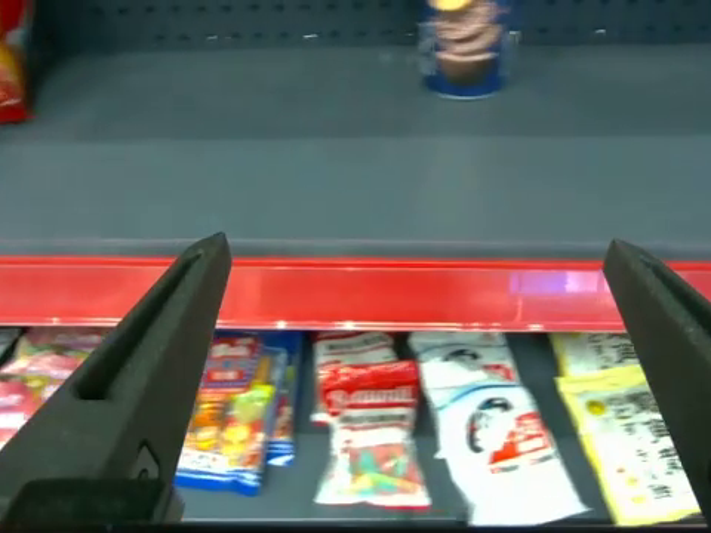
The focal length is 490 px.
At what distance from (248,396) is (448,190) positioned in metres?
0.43

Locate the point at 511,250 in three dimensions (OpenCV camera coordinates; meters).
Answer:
(0.080, -0.008, 0.247)

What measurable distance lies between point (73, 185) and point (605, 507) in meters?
0.59

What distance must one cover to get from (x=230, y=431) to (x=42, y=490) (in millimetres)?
560

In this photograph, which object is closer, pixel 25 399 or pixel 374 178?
pixel 374 178

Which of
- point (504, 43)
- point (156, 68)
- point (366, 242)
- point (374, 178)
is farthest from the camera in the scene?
point (156, 68)

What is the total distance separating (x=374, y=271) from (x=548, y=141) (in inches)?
6.60

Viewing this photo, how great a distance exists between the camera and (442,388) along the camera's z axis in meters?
0.57

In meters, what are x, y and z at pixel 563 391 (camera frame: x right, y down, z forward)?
(0.267, 0.161, 0.610)

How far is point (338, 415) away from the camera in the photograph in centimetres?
59.6

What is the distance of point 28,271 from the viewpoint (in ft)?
0.89

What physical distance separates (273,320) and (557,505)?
428 mm

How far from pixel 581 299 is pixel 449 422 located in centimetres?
35.2

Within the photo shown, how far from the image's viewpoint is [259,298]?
261mm

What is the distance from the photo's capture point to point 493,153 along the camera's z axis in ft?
1.04

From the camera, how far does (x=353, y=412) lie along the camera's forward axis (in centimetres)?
59.4

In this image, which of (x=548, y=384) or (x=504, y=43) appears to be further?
(x=548, y=384)

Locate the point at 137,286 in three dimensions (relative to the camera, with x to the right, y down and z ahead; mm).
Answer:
(-115, 11, 266)

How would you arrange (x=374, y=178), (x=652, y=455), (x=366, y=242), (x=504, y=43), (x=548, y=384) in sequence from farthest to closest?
(x=548, y=384) → (x=652, y=455) → (x=504, y=43) → (x=374, y=178) → (x=366, y=242)

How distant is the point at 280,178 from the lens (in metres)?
0.31

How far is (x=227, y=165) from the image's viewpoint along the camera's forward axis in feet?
1.07

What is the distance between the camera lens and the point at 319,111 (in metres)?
0.38
